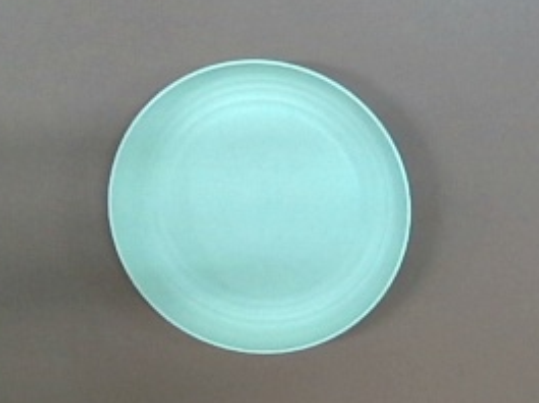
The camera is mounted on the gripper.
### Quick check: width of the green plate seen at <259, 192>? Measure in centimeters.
I'd put it at 22.2 cm.

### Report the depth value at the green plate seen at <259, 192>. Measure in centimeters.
That's 59.9 cm.

